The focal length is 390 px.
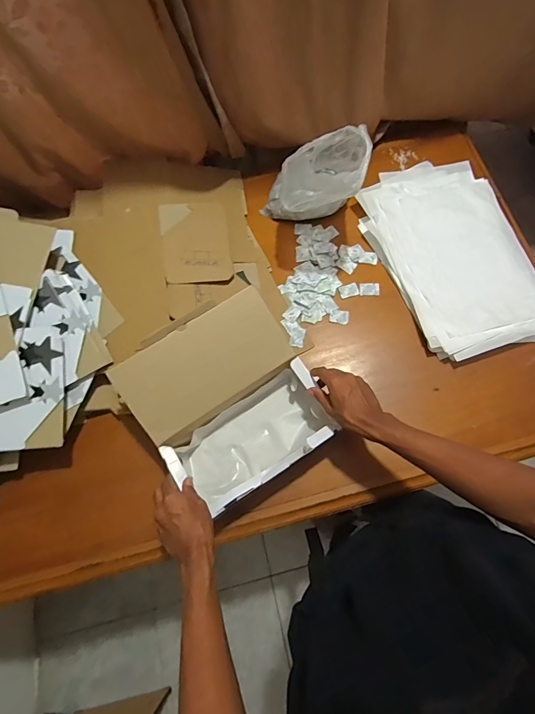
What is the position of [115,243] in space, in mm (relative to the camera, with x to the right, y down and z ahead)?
(-300, -228, 781)

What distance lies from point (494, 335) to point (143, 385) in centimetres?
64.4

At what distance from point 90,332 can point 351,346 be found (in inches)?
19.53

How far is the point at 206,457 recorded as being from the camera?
73.6cm

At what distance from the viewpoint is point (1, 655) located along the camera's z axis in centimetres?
123.4

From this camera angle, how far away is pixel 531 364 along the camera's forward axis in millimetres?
731

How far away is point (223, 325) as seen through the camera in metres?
0.660

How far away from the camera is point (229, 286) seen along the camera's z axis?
785 mm

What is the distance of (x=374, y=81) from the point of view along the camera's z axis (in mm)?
689

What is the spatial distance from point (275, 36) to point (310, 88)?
11.6 centimetres

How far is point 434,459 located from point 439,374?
29.9 centimetres

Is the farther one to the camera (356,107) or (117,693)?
(117,693)

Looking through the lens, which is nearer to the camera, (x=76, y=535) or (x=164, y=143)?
(x=76, y=535)

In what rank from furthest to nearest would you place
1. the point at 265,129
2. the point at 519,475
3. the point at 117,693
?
the point at 117,693 → the point at 265,129 → the point at 519,475

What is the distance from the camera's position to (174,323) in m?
0.646

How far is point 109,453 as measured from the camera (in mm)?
758

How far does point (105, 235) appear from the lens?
787 mm

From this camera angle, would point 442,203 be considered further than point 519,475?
Yes

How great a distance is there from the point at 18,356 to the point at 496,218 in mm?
965

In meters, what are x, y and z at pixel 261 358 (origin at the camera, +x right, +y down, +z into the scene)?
(-0.008, 0.000, 0.677)

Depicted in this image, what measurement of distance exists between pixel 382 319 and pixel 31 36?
722 millimetres

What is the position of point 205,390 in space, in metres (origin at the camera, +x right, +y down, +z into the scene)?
(-0.104, 0.056, 0.677)

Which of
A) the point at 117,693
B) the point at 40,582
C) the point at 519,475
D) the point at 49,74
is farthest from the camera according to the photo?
the point at 117,693
